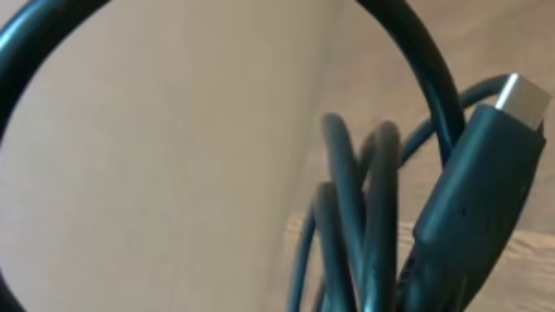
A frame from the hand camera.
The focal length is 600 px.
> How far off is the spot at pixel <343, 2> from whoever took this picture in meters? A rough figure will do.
0.95
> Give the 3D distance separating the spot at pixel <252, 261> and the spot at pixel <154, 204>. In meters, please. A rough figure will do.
0.16
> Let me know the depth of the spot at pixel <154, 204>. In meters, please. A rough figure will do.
0.86
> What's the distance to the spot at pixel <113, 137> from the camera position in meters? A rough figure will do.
0.85
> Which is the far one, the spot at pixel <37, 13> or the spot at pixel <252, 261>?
spot at pixel <252, 261>
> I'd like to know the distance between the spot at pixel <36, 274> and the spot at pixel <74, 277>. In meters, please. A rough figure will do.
0.04
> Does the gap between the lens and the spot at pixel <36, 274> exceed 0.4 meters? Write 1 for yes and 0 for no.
1
